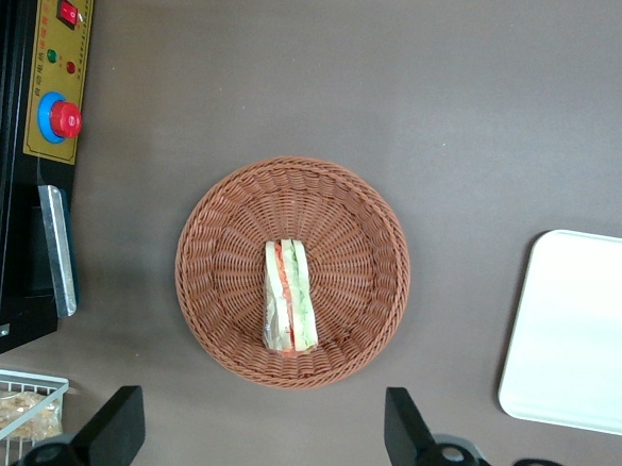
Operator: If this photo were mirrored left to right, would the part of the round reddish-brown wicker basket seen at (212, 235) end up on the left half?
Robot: no
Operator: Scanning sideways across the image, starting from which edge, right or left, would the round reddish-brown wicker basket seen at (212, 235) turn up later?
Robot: right
